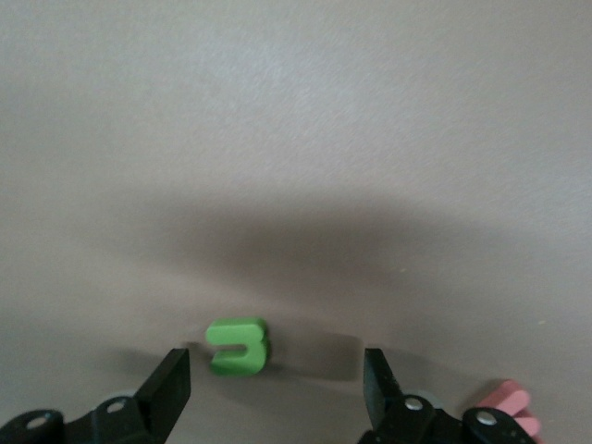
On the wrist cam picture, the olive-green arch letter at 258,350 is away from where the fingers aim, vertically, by 0.4 in up.
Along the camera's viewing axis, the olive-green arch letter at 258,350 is 5.9 in out.
